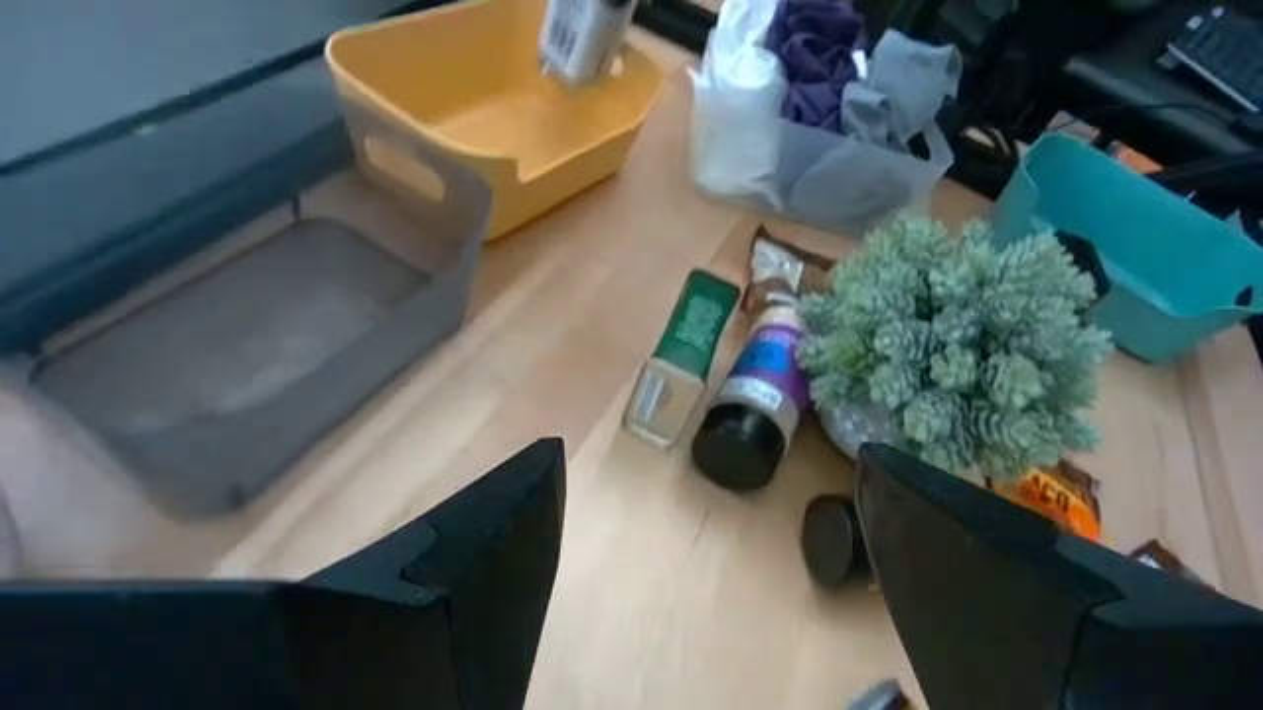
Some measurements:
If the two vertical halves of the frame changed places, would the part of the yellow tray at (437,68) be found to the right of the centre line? Yes
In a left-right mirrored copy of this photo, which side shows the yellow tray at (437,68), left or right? Right
